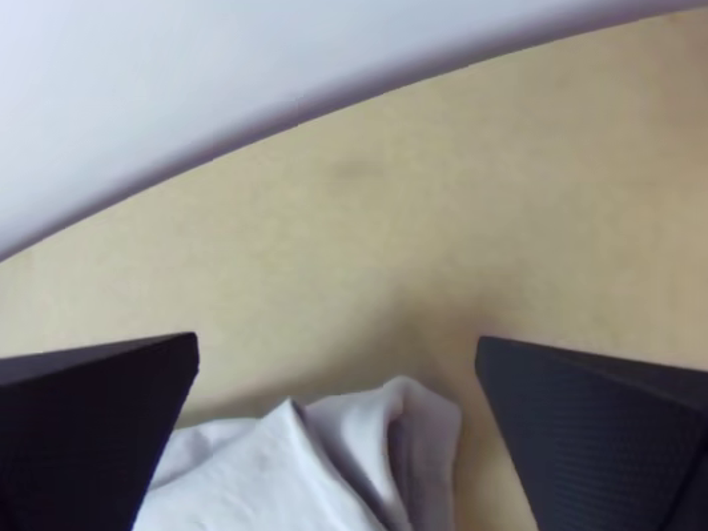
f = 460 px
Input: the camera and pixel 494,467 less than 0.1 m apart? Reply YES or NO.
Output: NO
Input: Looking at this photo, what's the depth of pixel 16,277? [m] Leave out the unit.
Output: 0.33
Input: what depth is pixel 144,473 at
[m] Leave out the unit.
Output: 0.08
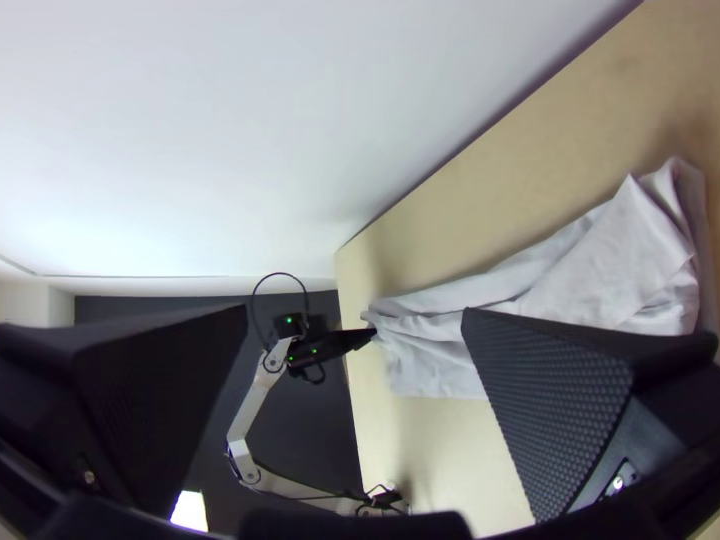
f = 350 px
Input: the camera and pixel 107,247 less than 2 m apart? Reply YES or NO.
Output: YES
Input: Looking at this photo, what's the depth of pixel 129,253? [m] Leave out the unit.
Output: 0.83
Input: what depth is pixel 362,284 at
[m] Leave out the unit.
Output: 0.83
